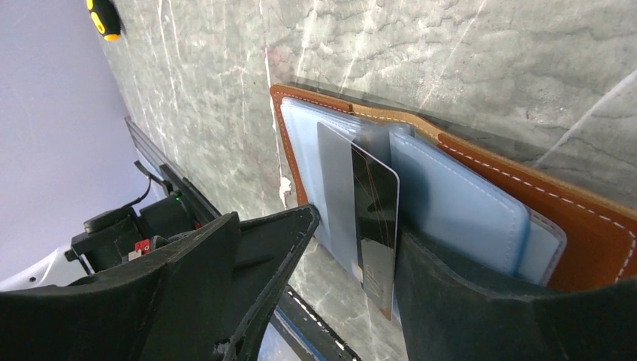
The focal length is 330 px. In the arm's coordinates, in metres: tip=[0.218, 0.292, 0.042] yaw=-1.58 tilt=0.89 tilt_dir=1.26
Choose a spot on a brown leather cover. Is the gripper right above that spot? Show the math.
Brown leather cover: at (598, 222)
Where the gripper would land: (338, 204)
Error right in the picture ≈ 0.087 m
Error up in the picture ≈ 0.046 m (measured parallel to the ground, though from here the point appears below the landing spot)
Picture right, in the arm's axes = (cos(yaw), sin(yaw)) = (cos(-1.58), sin(-1.58)) = (-0.009, -1.000)
Picture up, in the arm's axes = (-sin(yaw), cos(yaw)) = (1.000, -0.009)
Move = error right × picture right + error up × picture up = 0.087 × (-0.009, -1.000) + 0.046 × (1.000, -0.009) = (0.045, -0.087) m
Target = tip + move = (0.218, 0.292) + (0.045, -0.087) = (0.263, 0.205) m
Length of the move = √(0.045² + (-0.087)²) = 0.098 m
Lined up (within 0.02 m)? 0.098 ≥ 0.02, so no
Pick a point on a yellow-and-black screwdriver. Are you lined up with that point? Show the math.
Yellow-and-black screwdriver: at (109, 19)
Where the gripper would land: (338, 204)
Error right in the picture ≈ -0.378 m
Error up in the picture ≈ 0.033 m
Picture right, in the arm's axes = (cos(yaw), sin(yaw)) = (cos(-1.58), sin(-1.58)) = (-0.009, -1.000)
Picture up, in the arm's axes = (-sin(yaw), cos(yaw)) = (1.000, -0.009)
Move = error right × picture right + error up × picture up = -0.378 × (-0.009, -1.000) + 0.033 × (1.000, -0.009) = (0.036, 0.378) m
Target = tip + move = (0.218, 0.292) + (0.036, 0.378) = (0.254, 0.670) m
Length of the move = √(0.036² + 0.378²) = 0.380 m
Lined up (within 0.02 m)? 0.380 ≥ 0.02, so no
